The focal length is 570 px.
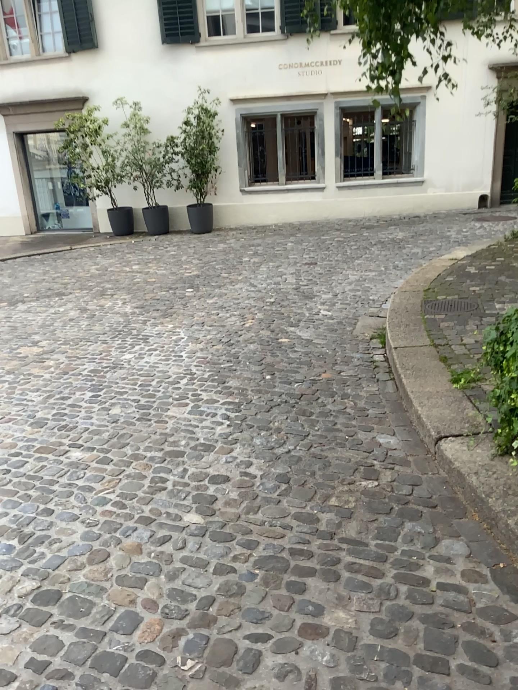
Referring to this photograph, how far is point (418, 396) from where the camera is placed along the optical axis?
329 centimetres

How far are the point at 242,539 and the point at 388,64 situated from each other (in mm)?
2013

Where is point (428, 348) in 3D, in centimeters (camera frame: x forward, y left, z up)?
(399, -119, -7)

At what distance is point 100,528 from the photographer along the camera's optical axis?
247 centimetres

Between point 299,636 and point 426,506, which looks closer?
point 299,636

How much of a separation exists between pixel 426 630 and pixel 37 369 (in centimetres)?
366

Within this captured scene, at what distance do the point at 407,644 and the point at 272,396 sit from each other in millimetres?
2058

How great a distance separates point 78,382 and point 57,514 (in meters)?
1.74

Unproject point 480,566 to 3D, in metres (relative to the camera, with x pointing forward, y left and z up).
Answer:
(2.05, -0.80, -0.82)

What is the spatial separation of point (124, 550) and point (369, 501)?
1.05 metres

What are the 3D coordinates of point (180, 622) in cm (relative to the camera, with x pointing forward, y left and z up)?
(192, 26, -96)

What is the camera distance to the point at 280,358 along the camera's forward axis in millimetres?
4383

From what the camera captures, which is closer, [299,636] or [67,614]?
[299,636]

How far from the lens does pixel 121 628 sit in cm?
193

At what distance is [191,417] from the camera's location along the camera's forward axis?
11.4 feet

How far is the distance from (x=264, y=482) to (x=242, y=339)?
226 cm

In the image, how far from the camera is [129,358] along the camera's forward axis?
4637 millimetres

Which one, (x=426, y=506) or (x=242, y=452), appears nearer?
(x=426, y=506)

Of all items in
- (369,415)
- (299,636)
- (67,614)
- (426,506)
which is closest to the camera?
(299,636)

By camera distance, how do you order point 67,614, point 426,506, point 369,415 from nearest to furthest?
point 67,614 → point 426,506 → point 369,415

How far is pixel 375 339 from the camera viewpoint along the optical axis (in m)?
4.71

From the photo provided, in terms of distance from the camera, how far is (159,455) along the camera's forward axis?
3057 mm

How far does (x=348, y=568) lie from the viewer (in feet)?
6.87
